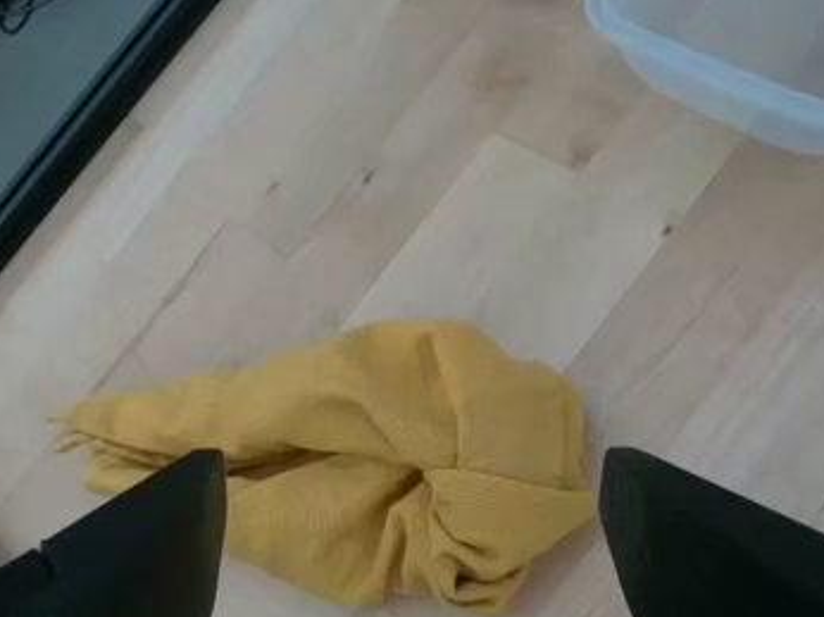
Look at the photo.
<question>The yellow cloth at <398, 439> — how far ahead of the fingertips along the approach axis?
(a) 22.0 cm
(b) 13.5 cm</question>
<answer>(b) 13.5 cm</answer>
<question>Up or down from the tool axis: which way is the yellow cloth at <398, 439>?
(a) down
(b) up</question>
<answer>(a) down</answer>
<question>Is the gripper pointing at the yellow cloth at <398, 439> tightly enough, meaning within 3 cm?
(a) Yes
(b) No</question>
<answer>(b) No</answer>
